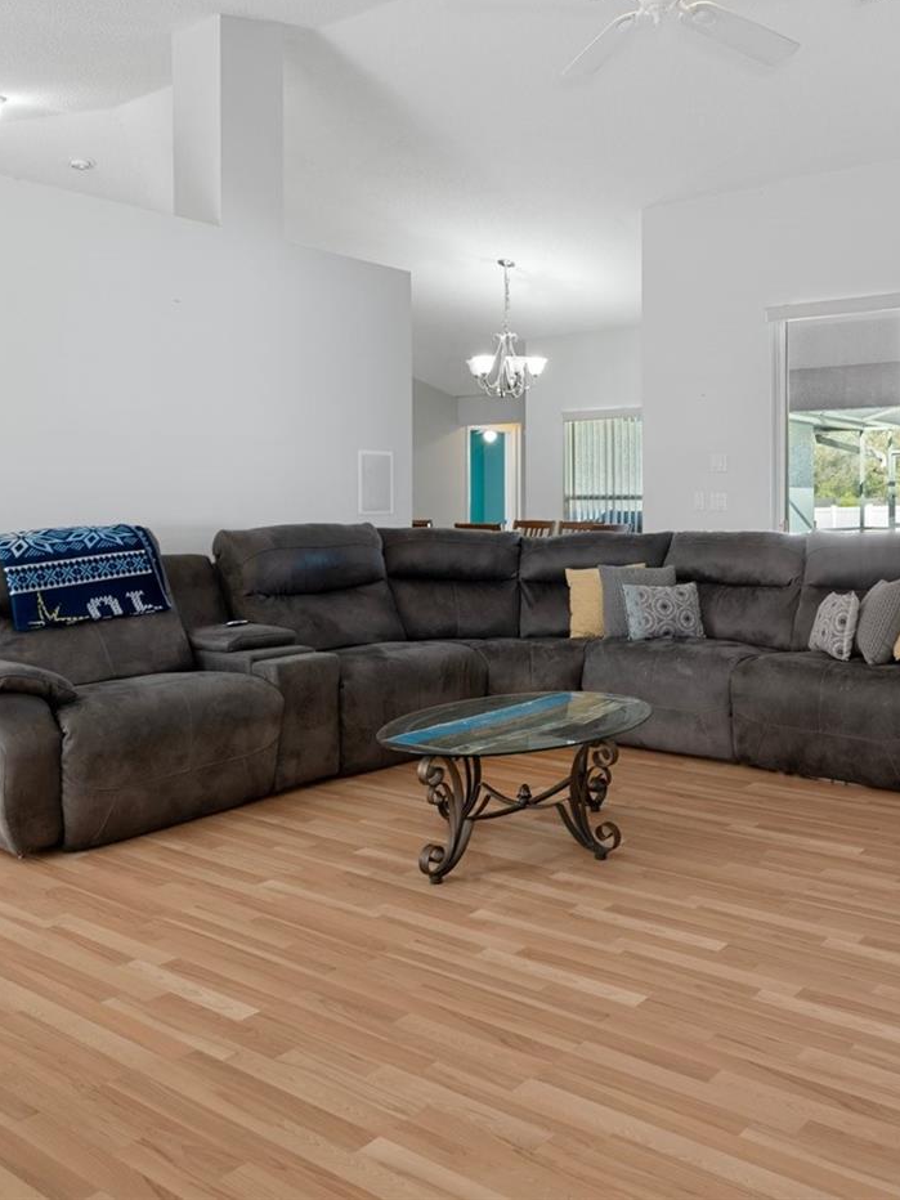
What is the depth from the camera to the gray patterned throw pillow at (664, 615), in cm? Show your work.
Edges: (624, 611), (701, 611)
Real span parallel to the image plane: about 37.4 cm
Span in pixels = 701 - 624 = 77 px
Focal length: about 1070 px
Depth = focal length * real span / span in pixels = 1070 * 37.4 / 77 = 519.7 cm
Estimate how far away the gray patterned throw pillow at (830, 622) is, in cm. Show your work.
Edges: (847, 591), (837, 660)
Real span parallel to the image plane: about 29.6 cm
Span in pixels = sqrt((847 - 837)^2 + (660 - 591)^2) = 70 px
Depth = focal length * real span / span in pixels = 1070 * 29.6 / 70 = 452.5 cm
